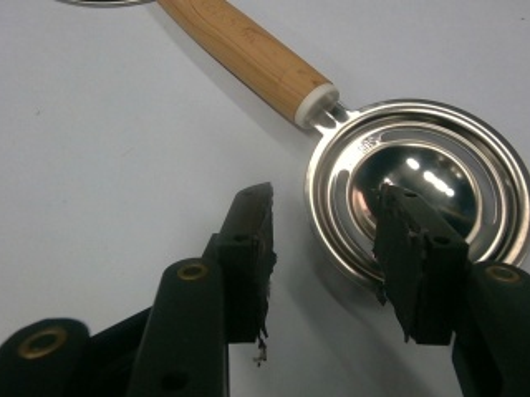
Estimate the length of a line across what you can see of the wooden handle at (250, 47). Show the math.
Real size ≈ 2.1 cm
Opposite edges: (231, 71), (264, 30)
Apparent size = √((264 - 231)² + (71 - 30)²) = 53 px
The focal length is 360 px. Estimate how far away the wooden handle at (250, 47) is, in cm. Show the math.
Depth = focal length × real size / apparent size = 360 × 2.1 / 53 = 14.3 cm
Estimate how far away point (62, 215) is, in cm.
13.6
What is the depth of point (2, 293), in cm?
12.5
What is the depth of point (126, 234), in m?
0.13
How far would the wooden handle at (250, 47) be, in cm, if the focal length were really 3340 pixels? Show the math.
Depth = focal length × real size / apparent size = 3340 × 2.1 / 53 = 132.3 cm
